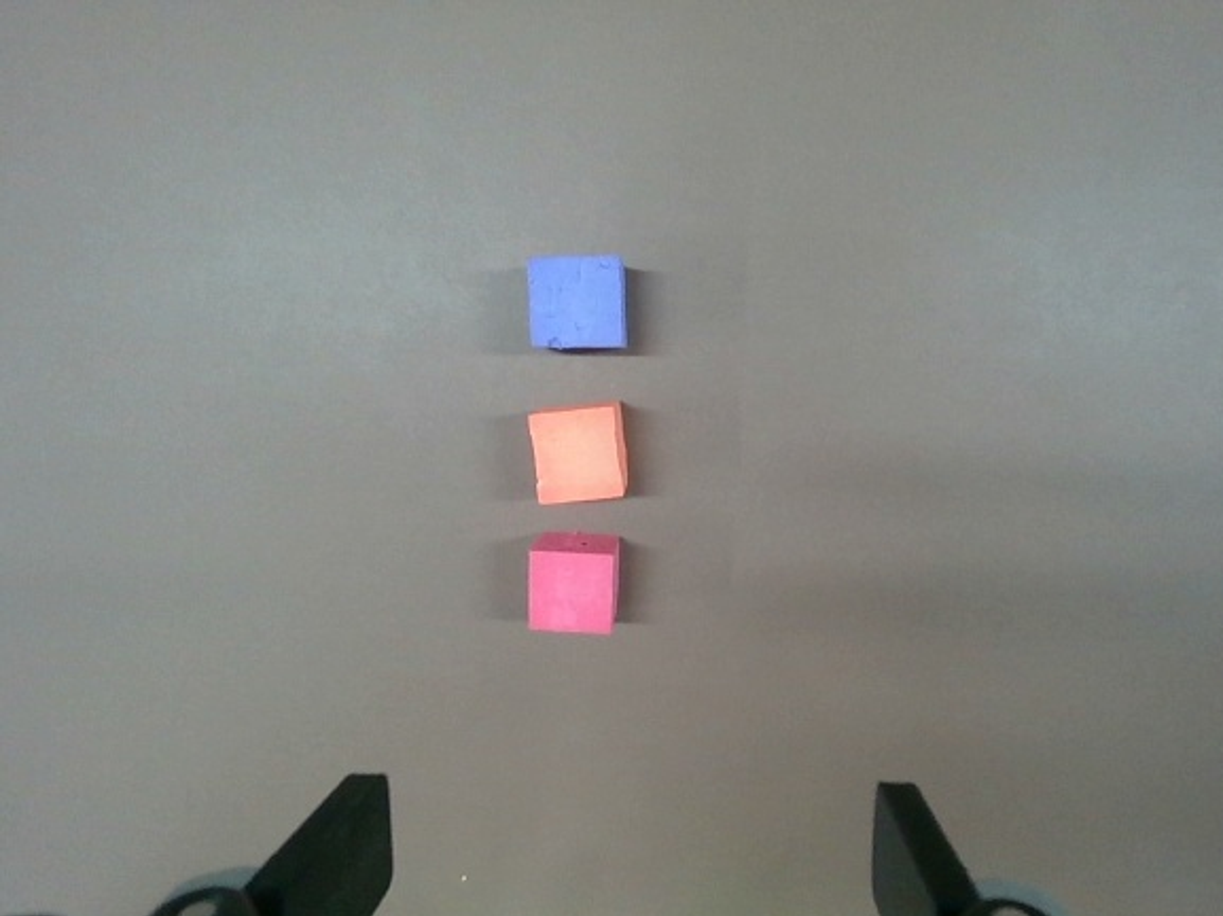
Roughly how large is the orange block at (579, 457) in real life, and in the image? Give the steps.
True size ≈ 6.3 cm
Edges: (574, 408), (584, 498)
Apparent size = sqrt((584 - 574)^2 + (498 - 408)^2) = 91 px
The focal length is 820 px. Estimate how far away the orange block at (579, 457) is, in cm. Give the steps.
Depth = focal length * true size / apparent size = 820 * 6.3 / 91 = 56.8 cm
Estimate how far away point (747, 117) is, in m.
0.577
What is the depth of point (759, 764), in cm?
67.5
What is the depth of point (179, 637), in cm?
64.7
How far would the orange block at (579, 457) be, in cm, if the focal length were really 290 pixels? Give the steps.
Depth = focal length * true size / apparent size = 290 * 6.3 / 91 = 20.1 cm
